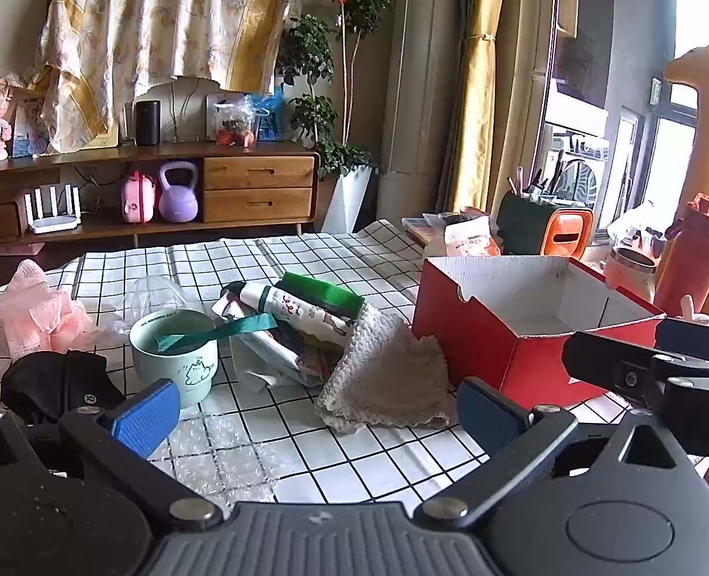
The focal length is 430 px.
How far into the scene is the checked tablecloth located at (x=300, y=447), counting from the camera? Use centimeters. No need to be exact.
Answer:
about 37 cm
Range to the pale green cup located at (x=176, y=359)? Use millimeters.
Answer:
about 352 mm
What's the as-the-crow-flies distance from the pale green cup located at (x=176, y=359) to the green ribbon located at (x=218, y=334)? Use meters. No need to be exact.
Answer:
about 0.05 m
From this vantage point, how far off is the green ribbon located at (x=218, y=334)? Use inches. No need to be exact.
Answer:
about 15 in
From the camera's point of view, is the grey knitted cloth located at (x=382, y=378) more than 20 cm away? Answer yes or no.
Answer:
yes
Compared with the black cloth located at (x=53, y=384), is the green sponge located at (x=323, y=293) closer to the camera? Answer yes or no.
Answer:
no
